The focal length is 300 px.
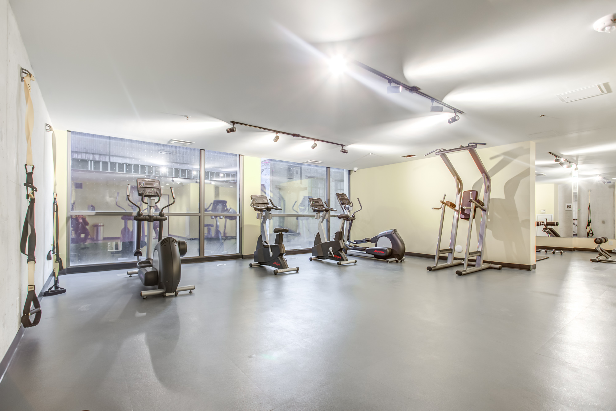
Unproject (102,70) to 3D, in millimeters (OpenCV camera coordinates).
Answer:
(-2207, -1448, 3184)

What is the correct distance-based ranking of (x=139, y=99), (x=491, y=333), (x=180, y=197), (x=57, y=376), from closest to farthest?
(x=57, y=376)
(x=491, y=333)
(x=139, y=99)
(x=180, y=197)

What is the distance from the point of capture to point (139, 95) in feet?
12.6

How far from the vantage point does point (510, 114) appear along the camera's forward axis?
436 cm

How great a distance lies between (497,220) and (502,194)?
1.85 feet

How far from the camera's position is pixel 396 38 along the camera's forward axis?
101 inches

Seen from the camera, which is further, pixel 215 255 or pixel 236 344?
pixel 215 255

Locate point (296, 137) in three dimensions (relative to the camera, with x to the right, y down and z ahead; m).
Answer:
(-0.22, -1.33, 5.83)

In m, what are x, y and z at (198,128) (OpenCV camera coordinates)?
(-1.94, -1.35, 5.23)

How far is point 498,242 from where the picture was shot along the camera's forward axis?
6297 mm

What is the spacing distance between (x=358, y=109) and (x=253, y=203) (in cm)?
295

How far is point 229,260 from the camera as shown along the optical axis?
696cm

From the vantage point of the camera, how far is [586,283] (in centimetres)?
475

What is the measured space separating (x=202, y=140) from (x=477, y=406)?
5.88 meters

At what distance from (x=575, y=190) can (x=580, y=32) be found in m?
8.96

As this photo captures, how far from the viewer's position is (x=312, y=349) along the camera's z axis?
2281 mm

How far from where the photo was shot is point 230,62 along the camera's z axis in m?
3.02

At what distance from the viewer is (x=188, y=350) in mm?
2268

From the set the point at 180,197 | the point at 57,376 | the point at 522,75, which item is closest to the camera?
the point at 57,376

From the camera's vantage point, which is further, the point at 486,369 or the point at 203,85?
the point at 203,85

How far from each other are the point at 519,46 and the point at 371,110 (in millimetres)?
1916

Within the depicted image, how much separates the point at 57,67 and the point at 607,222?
13631 mm

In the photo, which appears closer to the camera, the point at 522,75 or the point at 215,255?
the point at 522,75
